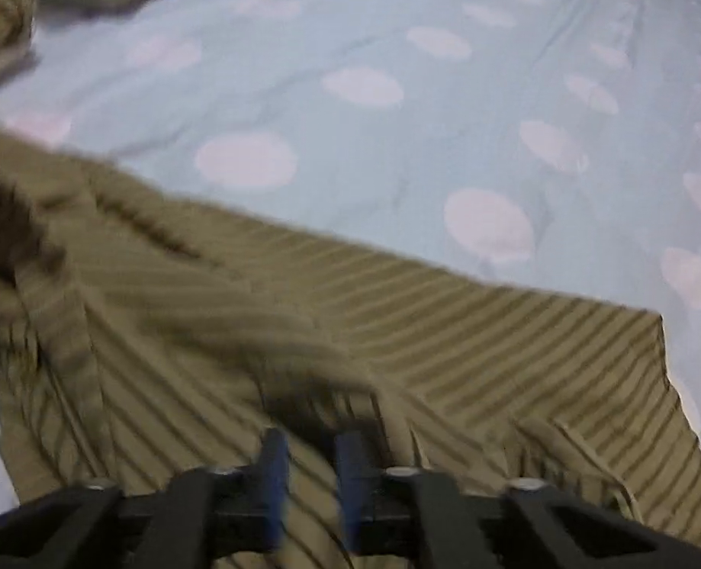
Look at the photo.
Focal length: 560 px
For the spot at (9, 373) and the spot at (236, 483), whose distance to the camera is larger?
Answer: the spot at (9, 373)
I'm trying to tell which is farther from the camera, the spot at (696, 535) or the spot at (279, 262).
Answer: the spot at (279, 262)
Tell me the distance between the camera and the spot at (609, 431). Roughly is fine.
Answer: 273 mm
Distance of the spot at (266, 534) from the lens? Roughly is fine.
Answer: 87 mm
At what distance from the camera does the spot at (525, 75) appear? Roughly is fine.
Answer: 533 mm
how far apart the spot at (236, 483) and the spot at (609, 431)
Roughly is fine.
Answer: 240 mm
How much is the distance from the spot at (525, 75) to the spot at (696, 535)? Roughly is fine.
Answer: 447 mm
